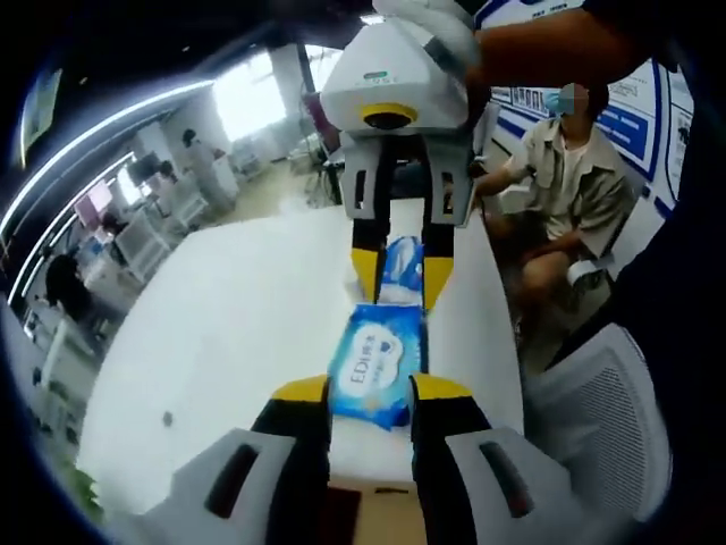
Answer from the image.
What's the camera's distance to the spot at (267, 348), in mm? roughly 382 millimeters
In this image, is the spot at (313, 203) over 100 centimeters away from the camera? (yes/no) yes
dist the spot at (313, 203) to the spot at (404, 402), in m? roughly 2.511 meters
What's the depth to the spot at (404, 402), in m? roughly 0.248 meters
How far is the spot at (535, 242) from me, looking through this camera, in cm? roughly 81.6 centimeters
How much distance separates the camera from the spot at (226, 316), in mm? roughly 456 millimeters
